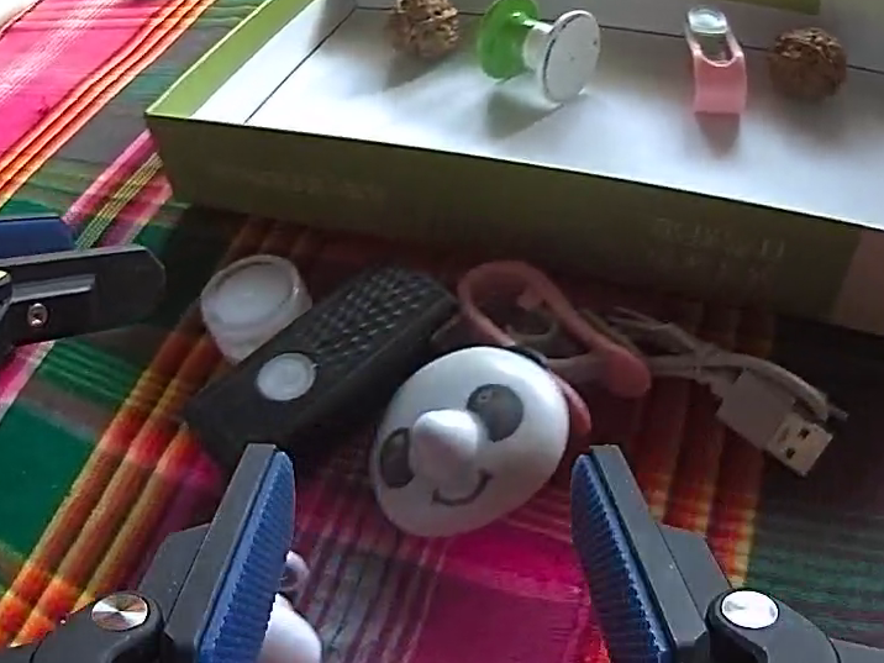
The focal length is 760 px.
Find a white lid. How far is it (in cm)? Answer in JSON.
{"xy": [253, 306], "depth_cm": 18.8}
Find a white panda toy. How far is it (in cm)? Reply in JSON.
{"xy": [463, 438], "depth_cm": 14.7}
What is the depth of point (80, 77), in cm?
33.2
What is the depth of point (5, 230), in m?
0.18
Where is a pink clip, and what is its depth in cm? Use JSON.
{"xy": [716, 72], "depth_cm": 23.5}
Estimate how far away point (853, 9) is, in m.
0.25
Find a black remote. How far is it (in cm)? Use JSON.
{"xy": [331, 373], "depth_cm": 16.5}
